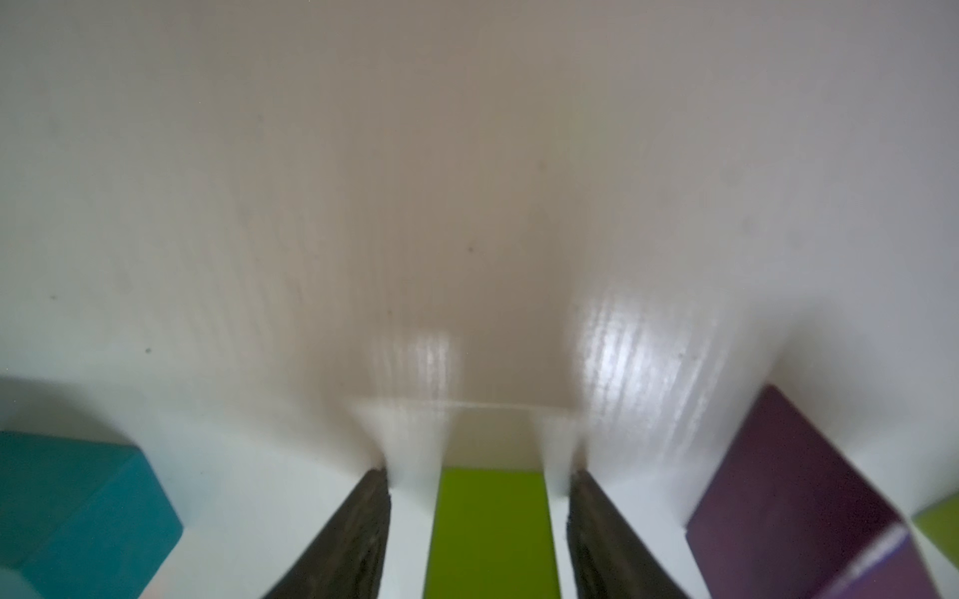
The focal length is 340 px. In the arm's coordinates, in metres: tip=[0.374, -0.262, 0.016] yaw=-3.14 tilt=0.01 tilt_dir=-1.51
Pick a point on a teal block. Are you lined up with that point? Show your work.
Teal block: at (91, 529)
Going straight down, the gripper lands at: (478, 483)
Gap right in the image ≈ -0.099 m
Gap up in the image ≈ 0.000 m
Image right, in the arm's axes = (cos(yaw), sin(yaw)) = (cos(-3.14), sin(-3.14)) = (-1.000, -0.002)
Image up, in the arm's axes = (-sin(yaw), cos(yaw)) = (0.002, -1.000)
Move = gap right × image right + gap up × image up = -0.099 × (-1.000, -0.002) + 0.000 × (0.002, -1.000) = (0.099, 0.000) m
Goal = tip + move = (0.374, -0.262) + (0.099, 0.000) = (0.473, -0.262) m
Distance to move = √(0.099² + 0.000²) = 0.099 m
Lined up (within 0.02 m)? 0.099 ≥ 0.02, so no
